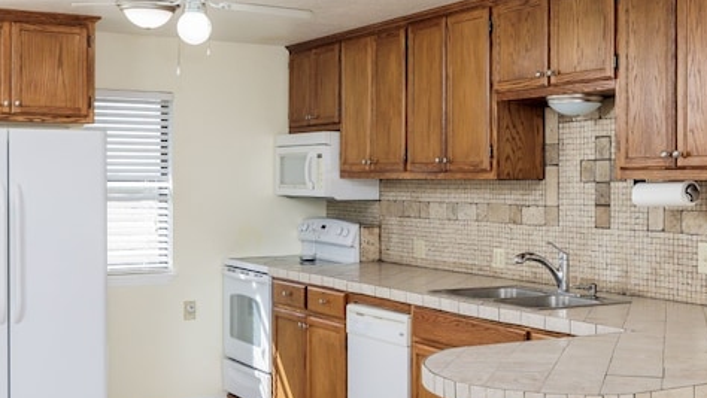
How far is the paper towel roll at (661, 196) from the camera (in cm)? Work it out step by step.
Edge pixels: (631, 194), (700, 194)
Actual size: about 26.5 cm
Size in pixels = 700 - 631 = 69 px
Focal length: about 1020 px
Distance from the camera = focal length * actual size / size in pixels = 1020 * 26.5 / 69 = 391.7 cm
